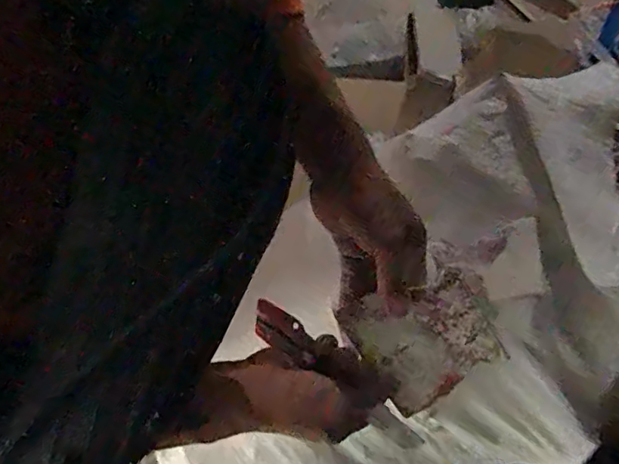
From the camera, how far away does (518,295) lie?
54.8cm

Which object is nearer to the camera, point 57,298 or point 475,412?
point 57,298

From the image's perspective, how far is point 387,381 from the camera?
457mm

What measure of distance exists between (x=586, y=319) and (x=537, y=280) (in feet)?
0.228

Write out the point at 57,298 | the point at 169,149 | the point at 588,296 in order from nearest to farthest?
the point at 57,298
the point at 169,149
the point at 588,296

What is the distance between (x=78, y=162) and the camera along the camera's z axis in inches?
14.95

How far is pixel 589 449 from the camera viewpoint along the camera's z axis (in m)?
0.533

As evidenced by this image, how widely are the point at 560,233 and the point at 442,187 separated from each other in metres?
0.132

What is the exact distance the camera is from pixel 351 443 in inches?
22.50

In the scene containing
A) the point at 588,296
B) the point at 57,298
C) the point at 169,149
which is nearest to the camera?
the point at 57,298

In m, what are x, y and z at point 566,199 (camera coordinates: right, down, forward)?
(0.270, -0.034, 0.545)

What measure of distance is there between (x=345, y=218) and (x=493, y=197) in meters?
0.223

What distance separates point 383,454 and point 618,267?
316 millimetres

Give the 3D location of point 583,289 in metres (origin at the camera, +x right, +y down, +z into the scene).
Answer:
(0.284, 0.060, 0.537)

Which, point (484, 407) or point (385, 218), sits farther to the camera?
point (484, 407)

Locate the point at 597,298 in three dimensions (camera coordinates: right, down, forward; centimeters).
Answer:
(30.2, 7.0, 54.1)

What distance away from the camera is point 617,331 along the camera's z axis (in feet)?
1.806

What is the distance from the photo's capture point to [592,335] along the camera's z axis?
1.811 ft

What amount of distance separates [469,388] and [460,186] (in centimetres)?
21.8

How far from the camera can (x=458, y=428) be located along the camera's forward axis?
56.5cm

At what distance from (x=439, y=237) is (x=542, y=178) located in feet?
0.411

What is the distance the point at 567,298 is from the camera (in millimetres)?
541

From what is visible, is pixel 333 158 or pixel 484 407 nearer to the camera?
pixel 333 158
